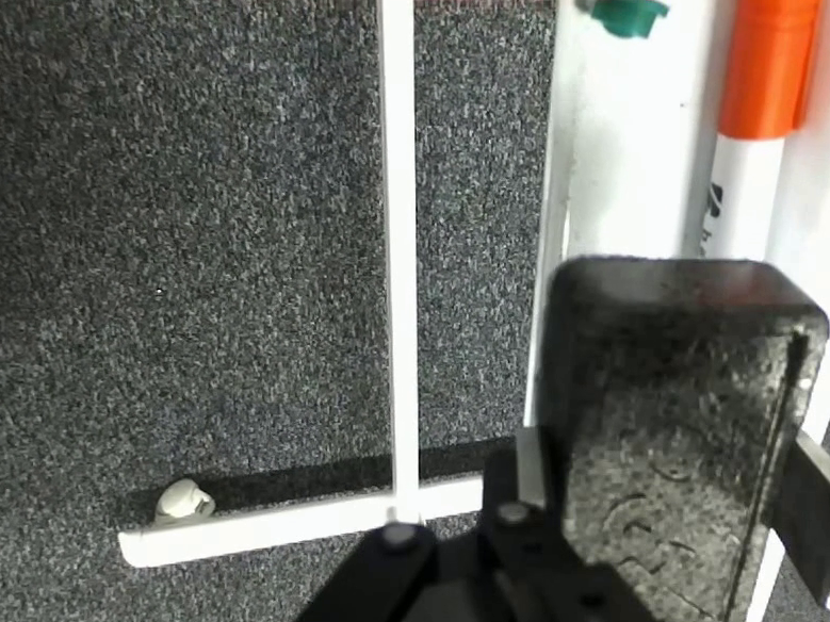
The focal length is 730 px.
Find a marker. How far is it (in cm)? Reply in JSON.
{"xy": [742, 138], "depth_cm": 17.5}
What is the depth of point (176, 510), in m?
1.031
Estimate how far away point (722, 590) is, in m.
0.157
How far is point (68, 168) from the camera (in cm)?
82.8
